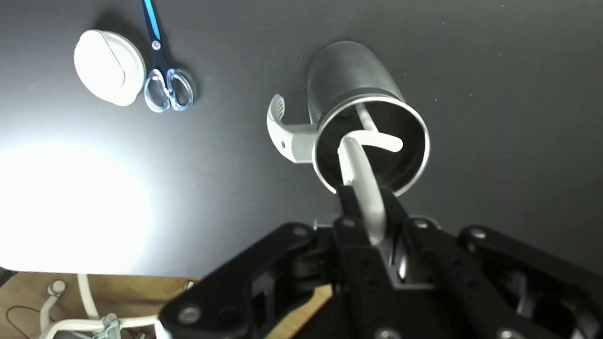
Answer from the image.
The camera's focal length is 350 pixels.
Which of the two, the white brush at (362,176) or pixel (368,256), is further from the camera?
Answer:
That's the white brush at (362,176).
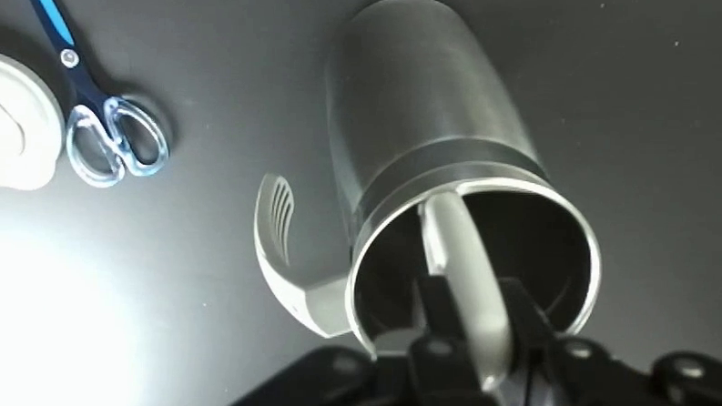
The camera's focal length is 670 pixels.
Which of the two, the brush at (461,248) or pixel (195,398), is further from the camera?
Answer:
That's pixel (195,398).
